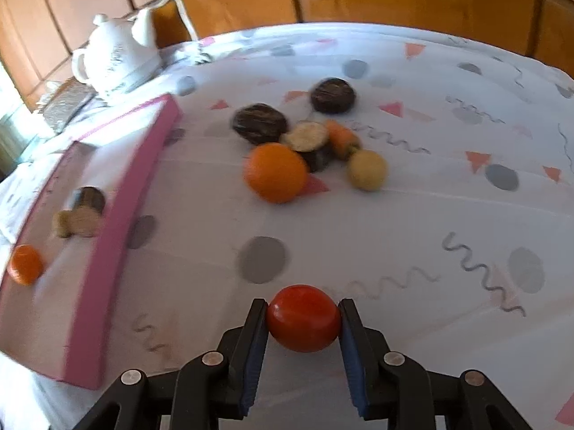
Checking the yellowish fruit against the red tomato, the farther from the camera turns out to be the yellowish fruit.
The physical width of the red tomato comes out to 31 millimeters.
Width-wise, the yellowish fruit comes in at 27 millimeters.
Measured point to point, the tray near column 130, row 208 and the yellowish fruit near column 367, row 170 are 177 millimeters apart.
